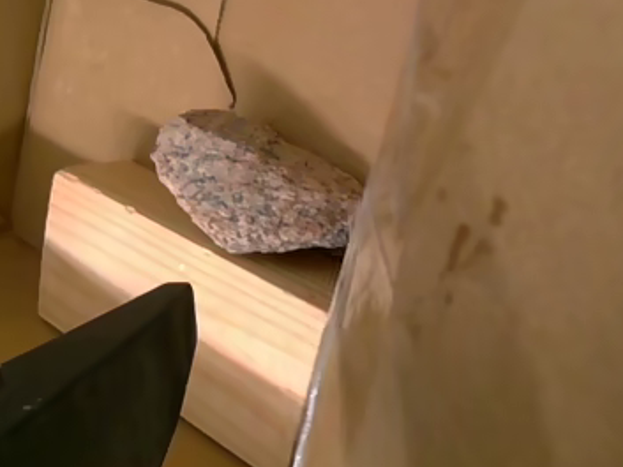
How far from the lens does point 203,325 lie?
222 millimetres

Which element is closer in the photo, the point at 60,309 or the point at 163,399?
the point at 163,399

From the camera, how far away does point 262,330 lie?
0.686 ft

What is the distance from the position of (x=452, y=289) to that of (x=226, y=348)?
0.513 ft

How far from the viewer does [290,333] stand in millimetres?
204

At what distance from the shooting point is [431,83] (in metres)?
0.085

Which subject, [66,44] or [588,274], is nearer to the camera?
[588,274]

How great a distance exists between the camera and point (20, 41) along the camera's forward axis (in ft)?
0.988

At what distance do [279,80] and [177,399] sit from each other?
15.7 centimetres

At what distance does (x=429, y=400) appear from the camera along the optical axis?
0.072m

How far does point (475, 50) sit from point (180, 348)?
6.1 centimetres

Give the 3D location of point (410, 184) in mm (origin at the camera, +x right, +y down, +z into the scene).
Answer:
(13, -6, 87)

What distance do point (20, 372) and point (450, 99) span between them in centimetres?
5.6

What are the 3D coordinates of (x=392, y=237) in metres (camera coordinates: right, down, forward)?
(0.011, 0.000, 0.091)

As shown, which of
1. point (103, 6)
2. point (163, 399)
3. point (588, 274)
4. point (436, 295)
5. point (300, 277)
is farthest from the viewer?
point (103, 6)

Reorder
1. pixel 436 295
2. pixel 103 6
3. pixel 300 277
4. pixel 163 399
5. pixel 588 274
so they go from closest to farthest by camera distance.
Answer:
1. pixel 588 274
2. pixel 436 295
3. pixel 163 399
4. pixel 300 277
5. pixel 103 6

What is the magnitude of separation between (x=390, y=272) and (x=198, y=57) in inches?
7.45

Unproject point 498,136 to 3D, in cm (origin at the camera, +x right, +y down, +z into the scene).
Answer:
(1.8, -0.9, 6.5)

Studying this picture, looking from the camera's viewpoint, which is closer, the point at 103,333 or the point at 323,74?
the point at 103,333

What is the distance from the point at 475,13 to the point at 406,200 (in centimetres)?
2.5

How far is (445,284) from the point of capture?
0.072 m

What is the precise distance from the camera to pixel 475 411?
0.063 m

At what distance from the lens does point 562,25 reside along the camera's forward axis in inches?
2.24
